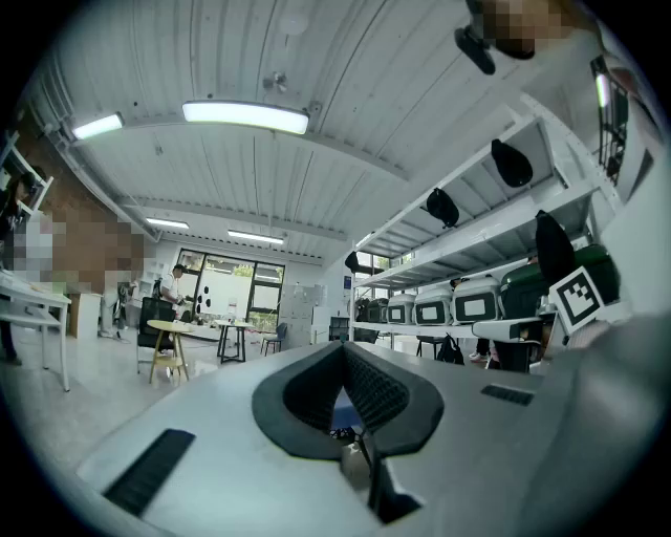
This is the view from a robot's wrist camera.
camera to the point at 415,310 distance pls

1.06 meters.

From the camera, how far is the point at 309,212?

2.83 meters.

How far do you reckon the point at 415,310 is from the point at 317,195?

2.20 meters.

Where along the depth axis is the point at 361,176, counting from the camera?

2.02 meters.

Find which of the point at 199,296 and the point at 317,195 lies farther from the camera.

The point at 199,296.

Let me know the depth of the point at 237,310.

3.93 meters.

